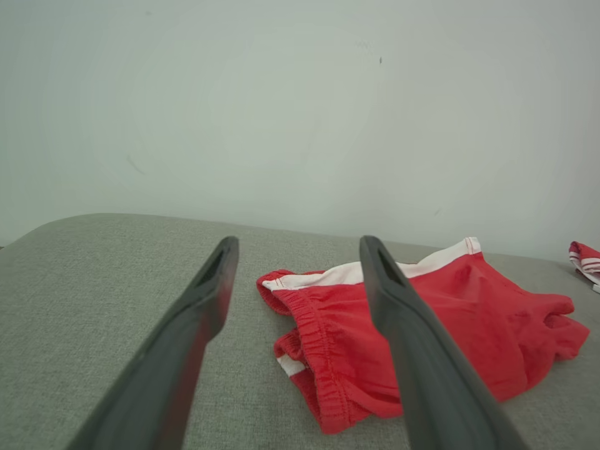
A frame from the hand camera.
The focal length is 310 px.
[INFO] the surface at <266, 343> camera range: 22 cm
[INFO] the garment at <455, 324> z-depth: 22 cm
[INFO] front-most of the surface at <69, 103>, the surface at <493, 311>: The surface at <493, 311>
